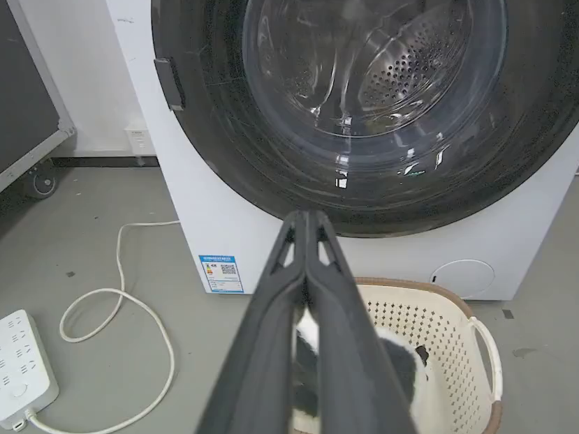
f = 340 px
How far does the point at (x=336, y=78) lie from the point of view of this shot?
roughly 45.3 cm

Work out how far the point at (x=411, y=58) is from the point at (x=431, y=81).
roughly 4.2 cm

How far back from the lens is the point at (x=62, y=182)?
roughly 122.5 cm

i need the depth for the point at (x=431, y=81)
roughly 43.4 cm

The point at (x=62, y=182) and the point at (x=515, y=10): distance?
roughly 136.3 cm

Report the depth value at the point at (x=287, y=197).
roughly 49.3 cm

